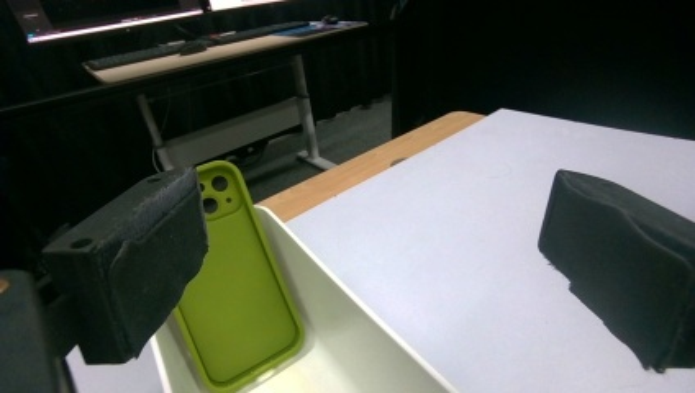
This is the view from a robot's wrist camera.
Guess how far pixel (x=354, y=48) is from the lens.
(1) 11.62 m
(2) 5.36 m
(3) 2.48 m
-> (3)
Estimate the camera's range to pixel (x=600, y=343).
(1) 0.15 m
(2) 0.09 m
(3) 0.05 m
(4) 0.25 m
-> (4)
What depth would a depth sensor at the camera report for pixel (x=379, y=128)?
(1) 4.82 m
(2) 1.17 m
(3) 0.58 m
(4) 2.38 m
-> (4)
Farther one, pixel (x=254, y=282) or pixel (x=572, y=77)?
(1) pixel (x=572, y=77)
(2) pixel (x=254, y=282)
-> (1)
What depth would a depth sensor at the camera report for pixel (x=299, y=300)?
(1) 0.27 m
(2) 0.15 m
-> (1)
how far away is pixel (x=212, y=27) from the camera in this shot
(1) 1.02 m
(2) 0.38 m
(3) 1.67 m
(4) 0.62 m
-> (3)
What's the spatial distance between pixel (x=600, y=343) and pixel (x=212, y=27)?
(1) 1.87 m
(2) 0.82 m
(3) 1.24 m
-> (1)
